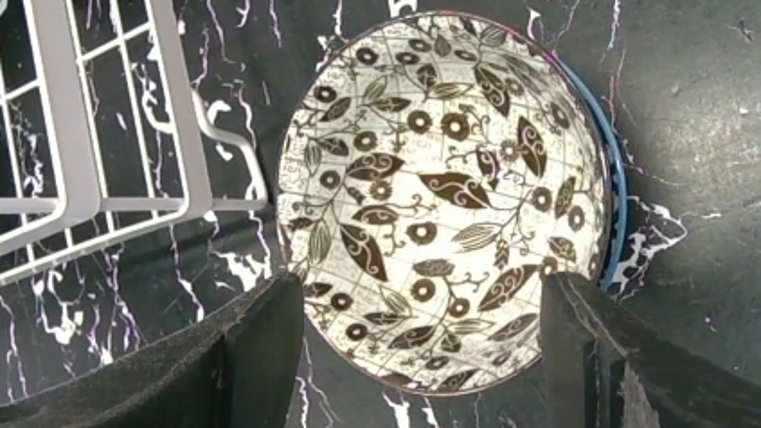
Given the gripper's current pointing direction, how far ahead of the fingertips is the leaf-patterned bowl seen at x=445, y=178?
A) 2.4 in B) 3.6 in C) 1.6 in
B)

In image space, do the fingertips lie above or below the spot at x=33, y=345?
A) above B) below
A)

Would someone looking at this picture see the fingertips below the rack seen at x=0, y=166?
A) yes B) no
A)

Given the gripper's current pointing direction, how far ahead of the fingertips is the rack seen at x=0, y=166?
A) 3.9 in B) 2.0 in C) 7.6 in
C)

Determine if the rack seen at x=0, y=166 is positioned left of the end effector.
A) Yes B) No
A)

